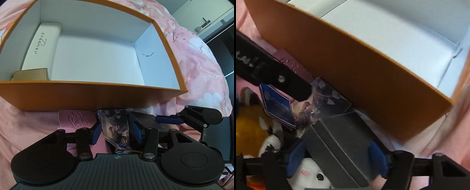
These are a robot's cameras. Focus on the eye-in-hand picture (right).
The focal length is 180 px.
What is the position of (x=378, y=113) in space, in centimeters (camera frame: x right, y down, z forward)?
(3.0, 2.1, 20.7)

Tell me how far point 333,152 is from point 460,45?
27.0 cm

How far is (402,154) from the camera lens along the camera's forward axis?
0.309ft

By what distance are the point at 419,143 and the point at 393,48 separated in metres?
0.152

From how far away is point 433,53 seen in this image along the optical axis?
27.9 centimetres

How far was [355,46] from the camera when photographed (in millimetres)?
143

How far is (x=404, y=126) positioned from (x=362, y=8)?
24.8 cm

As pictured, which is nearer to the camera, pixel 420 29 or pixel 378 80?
pixel 378 80

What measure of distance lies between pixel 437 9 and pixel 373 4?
12.9cm

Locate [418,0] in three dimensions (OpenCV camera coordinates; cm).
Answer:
(12.3, -17.2, 27.9)

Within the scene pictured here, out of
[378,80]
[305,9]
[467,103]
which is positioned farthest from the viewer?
[305,9]

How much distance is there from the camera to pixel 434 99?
4.92 inches

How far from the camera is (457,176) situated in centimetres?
6.9

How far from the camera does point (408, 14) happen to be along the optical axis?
1.050 feet

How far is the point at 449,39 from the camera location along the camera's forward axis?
294 millimetres

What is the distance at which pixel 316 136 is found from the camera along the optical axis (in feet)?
0.421

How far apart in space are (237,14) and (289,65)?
189 millimetres

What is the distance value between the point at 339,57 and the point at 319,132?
0.258 feet

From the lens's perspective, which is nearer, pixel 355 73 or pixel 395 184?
pixel 395 184

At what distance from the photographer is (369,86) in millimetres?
176

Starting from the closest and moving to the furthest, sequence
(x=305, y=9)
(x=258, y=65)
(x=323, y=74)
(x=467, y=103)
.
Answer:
(x=258, y=65), (x=467, y=103), (x=323, y=74), (x=305, y=9)

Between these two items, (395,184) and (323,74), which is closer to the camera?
(395,184)

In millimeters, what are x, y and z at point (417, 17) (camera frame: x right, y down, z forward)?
(128, -149, 311)
